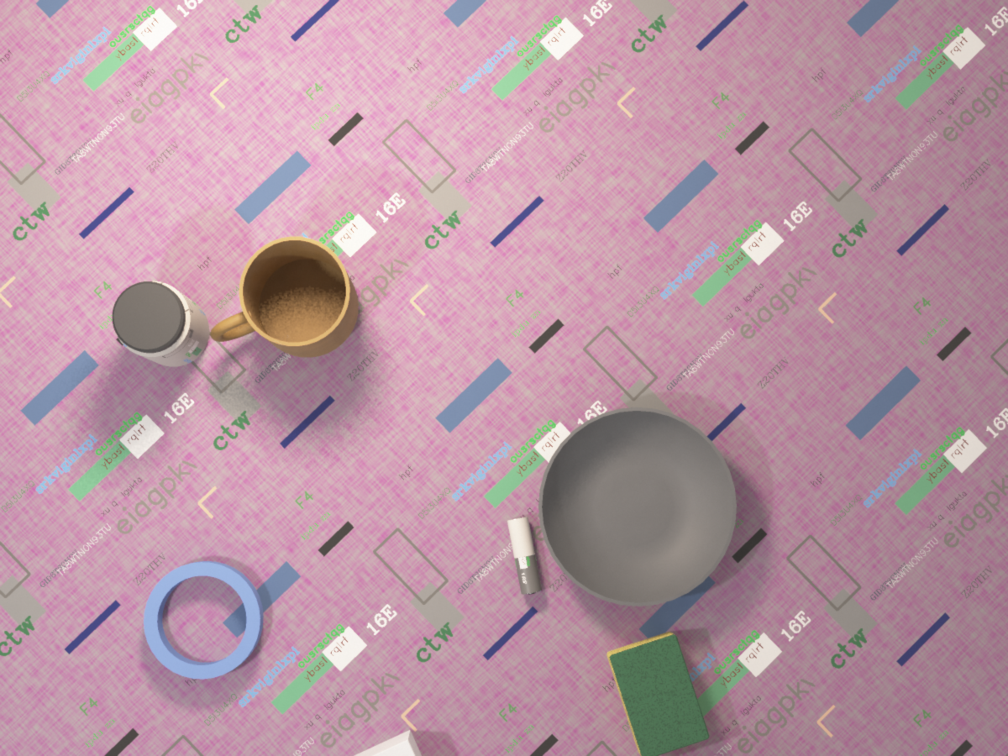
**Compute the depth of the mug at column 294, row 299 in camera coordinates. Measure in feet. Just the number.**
5

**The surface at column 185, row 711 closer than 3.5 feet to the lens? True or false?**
false

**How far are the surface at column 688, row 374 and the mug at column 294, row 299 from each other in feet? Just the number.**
1

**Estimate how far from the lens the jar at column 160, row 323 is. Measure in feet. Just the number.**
4

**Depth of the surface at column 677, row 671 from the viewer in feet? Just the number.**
5

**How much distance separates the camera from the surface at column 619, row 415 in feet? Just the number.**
5

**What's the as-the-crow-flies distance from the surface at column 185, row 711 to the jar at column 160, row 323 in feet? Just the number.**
1

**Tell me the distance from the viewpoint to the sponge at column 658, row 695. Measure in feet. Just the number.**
5

